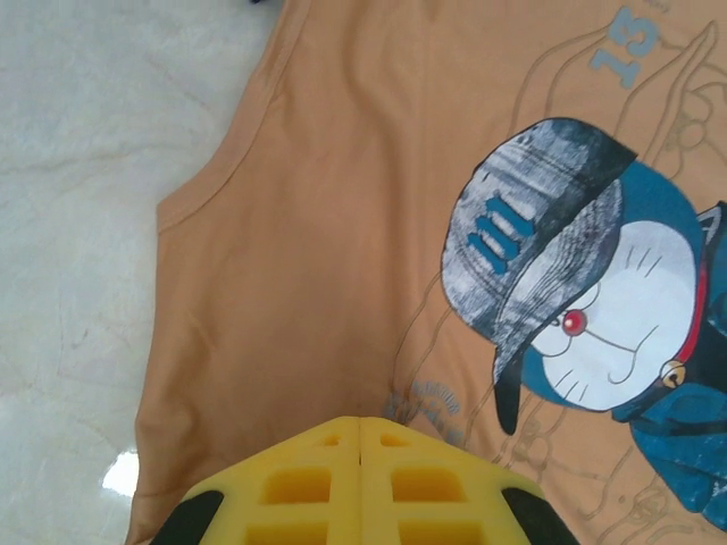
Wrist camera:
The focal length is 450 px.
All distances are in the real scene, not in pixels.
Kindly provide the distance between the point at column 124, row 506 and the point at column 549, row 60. About 12 in.
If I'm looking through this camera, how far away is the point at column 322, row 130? About 9 in.
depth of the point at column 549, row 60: About 10 in.
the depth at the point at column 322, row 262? About 9 in.
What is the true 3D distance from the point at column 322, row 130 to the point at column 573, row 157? About 5 in.
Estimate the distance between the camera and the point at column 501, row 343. About 9 in.
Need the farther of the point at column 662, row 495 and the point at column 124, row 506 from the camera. The point at column 662, row 495.
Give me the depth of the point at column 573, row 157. About 10 in.
